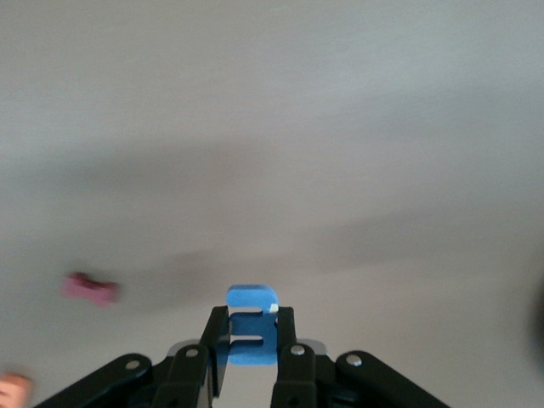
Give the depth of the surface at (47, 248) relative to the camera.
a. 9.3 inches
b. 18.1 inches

a. 9.3 inches

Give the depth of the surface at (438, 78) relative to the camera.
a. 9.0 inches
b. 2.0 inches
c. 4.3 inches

a. 9.0 inches

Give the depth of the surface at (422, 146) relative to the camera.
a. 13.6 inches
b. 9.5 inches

b. 9.5 inches

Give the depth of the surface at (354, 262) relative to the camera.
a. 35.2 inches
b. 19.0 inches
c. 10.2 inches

c. 10.2 inches

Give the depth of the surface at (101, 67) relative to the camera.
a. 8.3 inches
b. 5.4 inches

a. 8.3 inches

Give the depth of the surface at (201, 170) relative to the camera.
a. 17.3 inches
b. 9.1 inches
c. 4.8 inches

b. 9.1 inches

